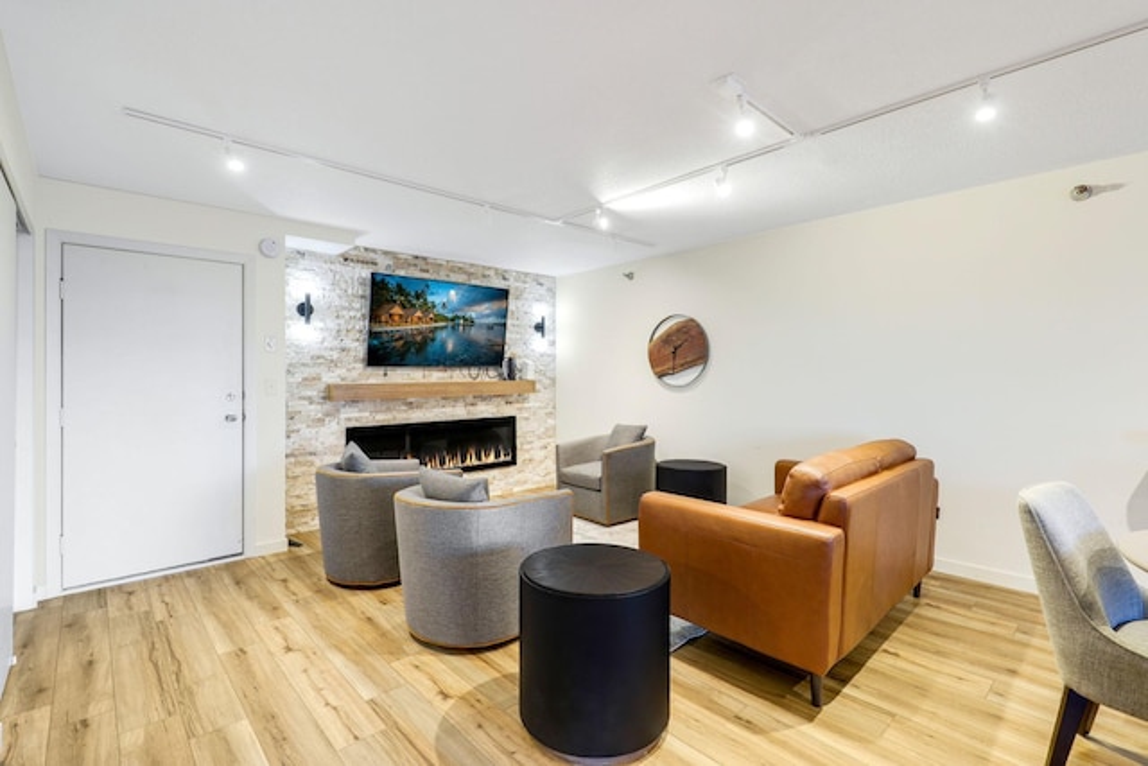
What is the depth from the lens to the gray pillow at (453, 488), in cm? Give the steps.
Edge pixels: (419, 482), (489, 493)
Real span across the view ≈ 36.9 cm
Span in pixels = √((489 - 419)² + (493 - 482)²) = 71 px
Focal length ≈ 540 px
Depth = focal length · real span / span in pixels = 540 · 36.9 / 71 = 280.6 cm
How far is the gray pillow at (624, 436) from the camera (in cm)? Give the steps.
Edge pixels: (608, 435), (645, 435)
Real span across the view ≈ 36.6 cm
Span in pixels = 645 - 608 = 37 px
Depth = focal length · real span / span in pixels = 540 · 36.6 / 37 = 534.2 cm
